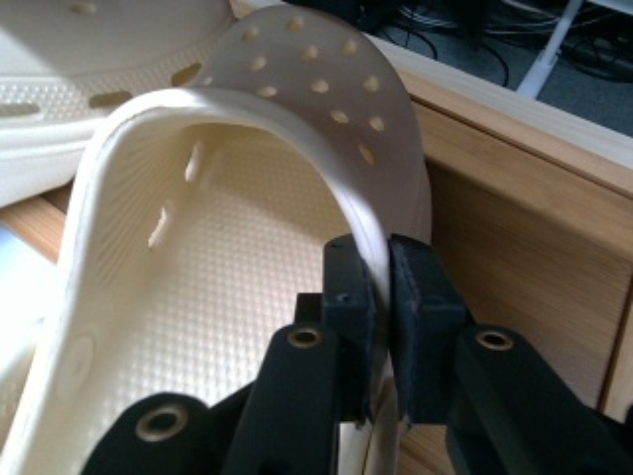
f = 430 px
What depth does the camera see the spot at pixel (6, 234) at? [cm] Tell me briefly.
Looks like 21.1 cm.
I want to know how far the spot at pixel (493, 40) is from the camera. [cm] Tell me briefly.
171.9 cm or so.
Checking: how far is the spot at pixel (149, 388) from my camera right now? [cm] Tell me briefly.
Maybe 16.6 cm.
